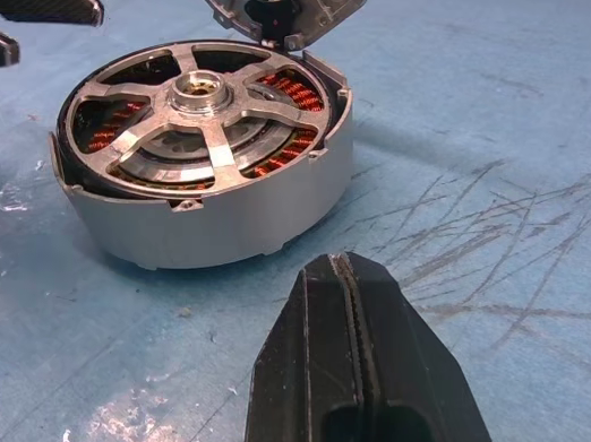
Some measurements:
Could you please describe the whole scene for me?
A round grey metal motor with a spoked top and copper-coloured windings rests on a worn blue surface marked with dark scratches. A dark, tapered gripper finger points in from the bottom edge, and parts of other metal and dark objects show along the top and upper left.
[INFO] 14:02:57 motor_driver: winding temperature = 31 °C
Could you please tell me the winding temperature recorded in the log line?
31 °C
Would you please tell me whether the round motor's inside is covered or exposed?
Exposed, with its windings visible
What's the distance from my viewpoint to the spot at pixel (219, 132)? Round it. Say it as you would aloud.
Thirteen centimetres.
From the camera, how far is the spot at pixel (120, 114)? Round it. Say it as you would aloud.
Fifteen centimetres.
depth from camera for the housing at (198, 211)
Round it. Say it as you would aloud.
Twelve centimetres.
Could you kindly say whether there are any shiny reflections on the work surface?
Yes, bright glare at the lower left
